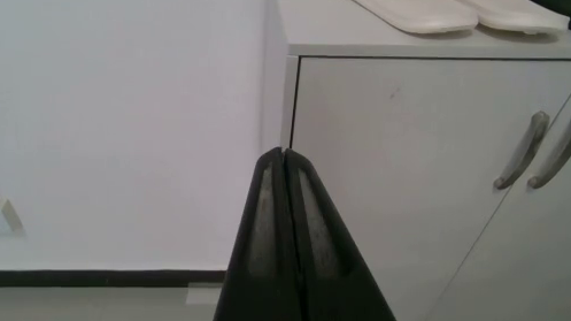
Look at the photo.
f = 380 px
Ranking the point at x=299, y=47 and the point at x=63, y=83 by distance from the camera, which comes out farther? The farther one is the point at x=63, y=83.
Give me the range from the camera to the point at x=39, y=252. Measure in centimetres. That's 63.4 centimeters.
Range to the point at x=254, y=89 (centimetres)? 49.2 centimeters or so.
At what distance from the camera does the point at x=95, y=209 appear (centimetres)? That's 58.7 centimeters.
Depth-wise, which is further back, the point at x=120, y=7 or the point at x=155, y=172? It's the point at x=155, y=172.
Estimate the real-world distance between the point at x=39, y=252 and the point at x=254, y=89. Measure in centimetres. I get 50.4 centimeters.
